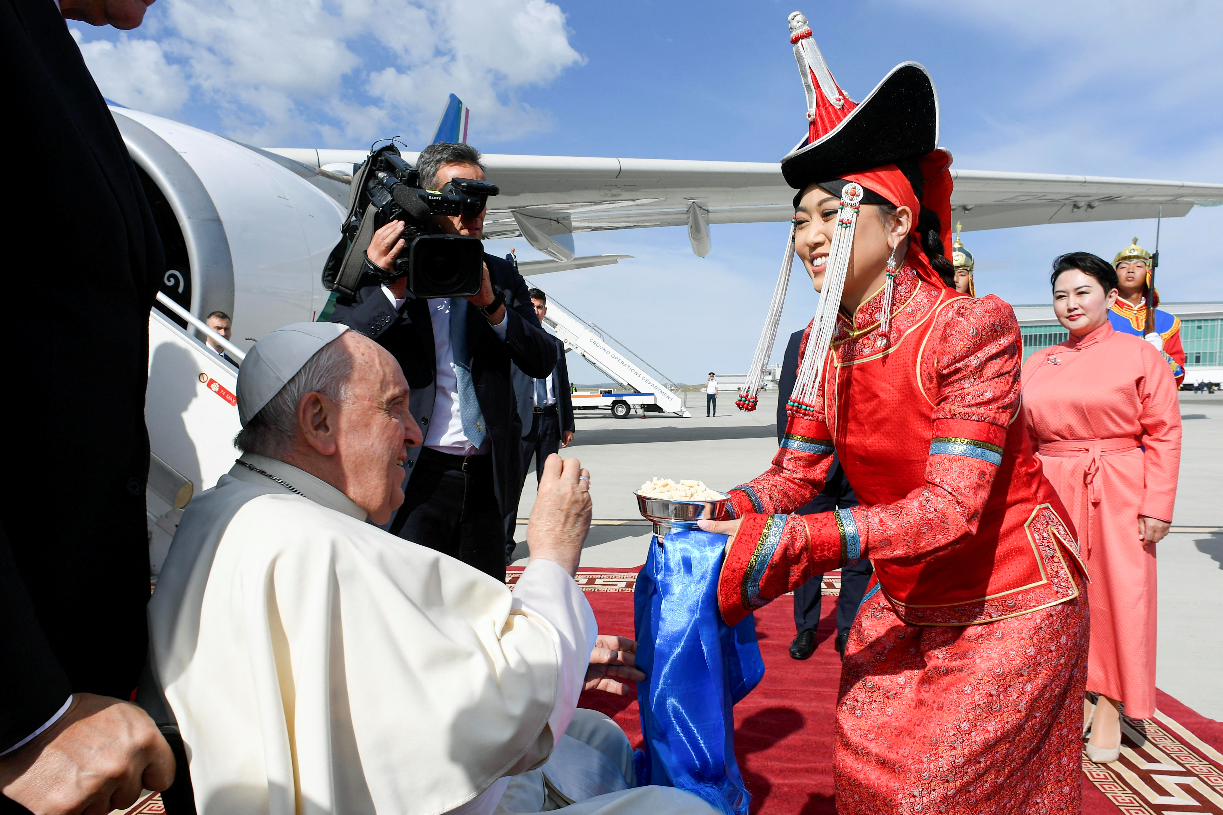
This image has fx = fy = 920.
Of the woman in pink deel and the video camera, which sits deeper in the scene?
The woman in pink deel, I'd say.
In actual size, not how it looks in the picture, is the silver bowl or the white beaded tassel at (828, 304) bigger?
The white beaded tassel.
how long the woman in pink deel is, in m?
My estimate is 1.55 meters.
